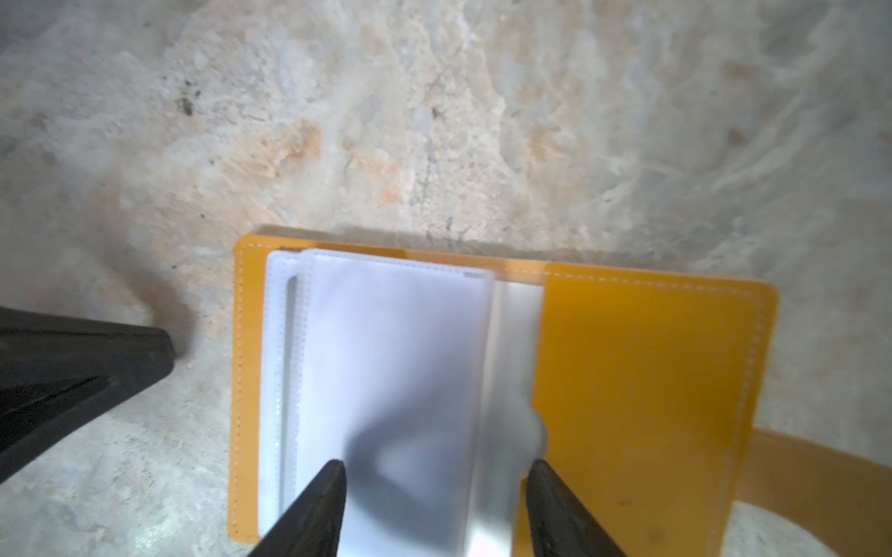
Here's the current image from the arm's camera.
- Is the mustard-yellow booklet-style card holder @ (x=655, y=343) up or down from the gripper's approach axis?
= up
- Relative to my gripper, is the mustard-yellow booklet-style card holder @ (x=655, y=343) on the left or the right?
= right
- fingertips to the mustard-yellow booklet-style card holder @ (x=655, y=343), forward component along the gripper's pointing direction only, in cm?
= 1.4
